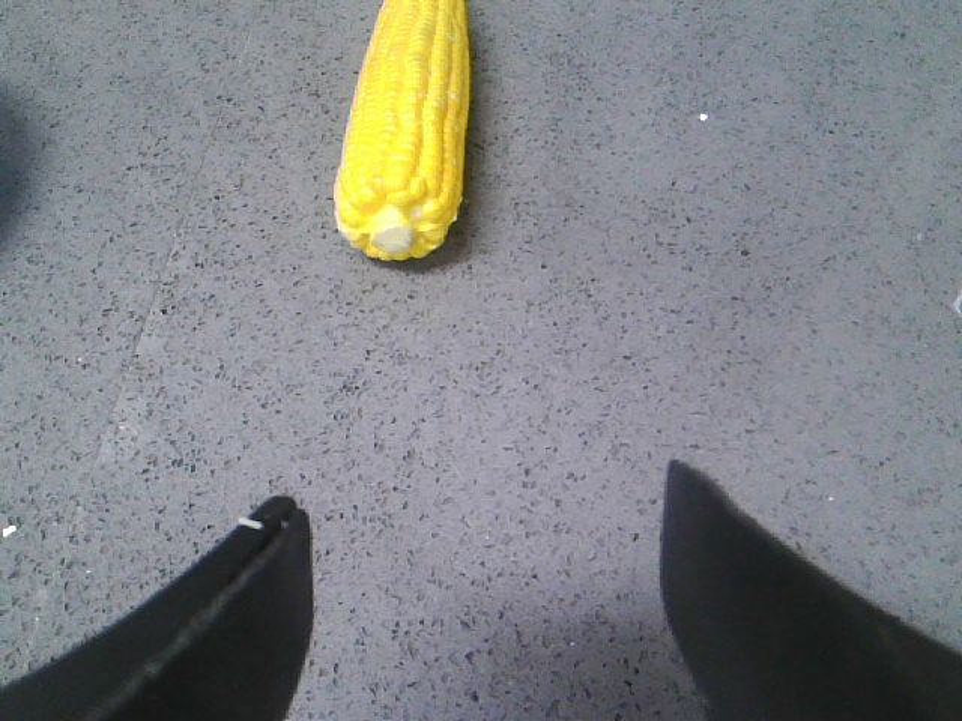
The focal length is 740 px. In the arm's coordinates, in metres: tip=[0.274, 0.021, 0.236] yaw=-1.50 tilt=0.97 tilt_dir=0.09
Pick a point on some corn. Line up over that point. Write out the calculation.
Corn: pixel (406, 128)
Where the gripper would land: (509, 693)
Error right in the picture ≈ -0.030 m
Error up in the picture ≈ 0.185 m
Picture right, in the arm's axes = (cos(yaw), sin(yaw)) = (cos(-1.50), sin(-1.50)) = (0.071, -0.997)
Picture up, in the arm's axes = (-sin(yaw), cos(yaw)) = (0.997, 0.071)
Move = error right × picture right + error up × picture up = -0.030 × (0.071, -0.997) + 0.185 × (0.997, 0.071) = (0.182, 0.043) m
Goal = tip + move = (0.274, 0.021) + (0.182, 0.043) = (0.456, 0.064) m
Distance to move = √(0.182² + 0.043²) = 0.187 m
Lined up before moving (within 0.02 m)? 0.187 ≥ 0.02, so no
